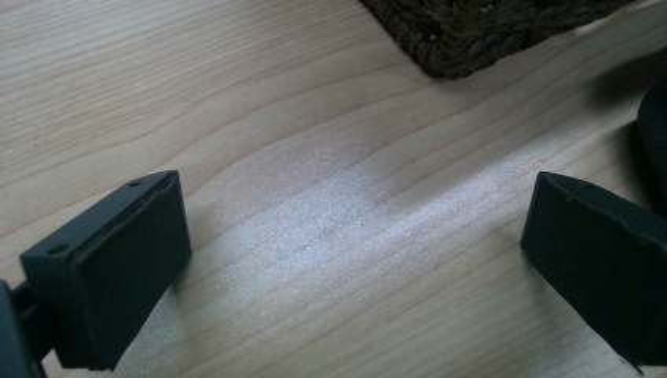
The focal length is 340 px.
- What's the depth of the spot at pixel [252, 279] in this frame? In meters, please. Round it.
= 0.10
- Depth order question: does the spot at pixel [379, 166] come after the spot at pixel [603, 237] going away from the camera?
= yep
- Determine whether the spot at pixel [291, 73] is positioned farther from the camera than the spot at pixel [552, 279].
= yep
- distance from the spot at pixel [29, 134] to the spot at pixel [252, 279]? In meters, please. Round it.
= 0.09
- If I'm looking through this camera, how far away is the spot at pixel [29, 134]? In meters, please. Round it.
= 0.11
